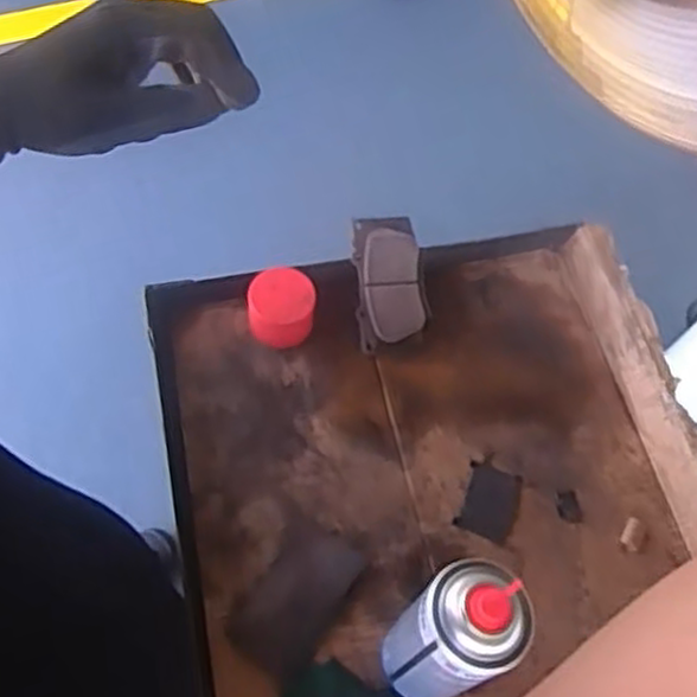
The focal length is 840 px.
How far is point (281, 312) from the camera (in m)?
0.794
